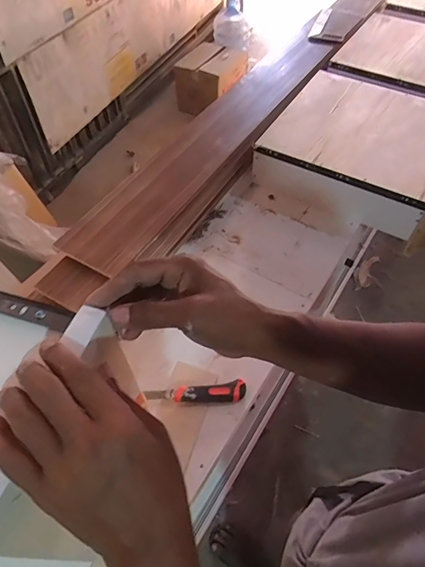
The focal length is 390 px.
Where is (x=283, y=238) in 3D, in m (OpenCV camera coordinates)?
(0.183, -0.117, 0.993)

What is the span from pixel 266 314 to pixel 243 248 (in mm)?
671

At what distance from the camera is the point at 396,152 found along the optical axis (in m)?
1.01

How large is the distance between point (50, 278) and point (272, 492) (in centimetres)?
108.3

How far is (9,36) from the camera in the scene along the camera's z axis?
180.6 cm

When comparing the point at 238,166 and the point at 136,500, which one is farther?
the point at 238,166

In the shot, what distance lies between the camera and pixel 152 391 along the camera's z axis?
2.422ft

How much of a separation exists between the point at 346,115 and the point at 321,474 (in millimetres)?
1233

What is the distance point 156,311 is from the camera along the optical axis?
30.8cm

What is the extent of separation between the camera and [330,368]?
354 millimetres

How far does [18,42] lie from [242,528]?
7.467 ft

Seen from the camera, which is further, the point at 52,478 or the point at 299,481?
the point at 299,481

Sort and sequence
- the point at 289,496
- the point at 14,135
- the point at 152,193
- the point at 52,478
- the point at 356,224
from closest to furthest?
1. the point at 52,478
2. the point at 152,193
3. the point at 356,224
4. the point at 289,496
5. the point at 14,135

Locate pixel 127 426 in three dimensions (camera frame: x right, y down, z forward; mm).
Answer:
(-54, 92, 249)

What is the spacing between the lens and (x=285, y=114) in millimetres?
1114

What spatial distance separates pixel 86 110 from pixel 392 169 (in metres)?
2.08

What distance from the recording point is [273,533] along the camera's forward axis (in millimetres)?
1086

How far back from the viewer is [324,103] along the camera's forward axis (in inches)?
45.05

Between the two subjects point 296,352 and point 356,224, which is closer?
point 296,352

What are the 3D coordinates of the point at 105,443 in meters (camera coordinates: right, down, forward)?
(-0.065, 0.098, 0.238)

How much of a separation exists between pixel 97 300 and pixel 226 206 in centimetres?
79.1

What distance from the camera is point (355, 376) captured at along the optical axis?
359mm

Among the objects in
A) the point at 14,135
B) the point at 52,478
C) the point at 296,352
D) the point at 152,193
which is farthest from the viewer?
the point at 14,135
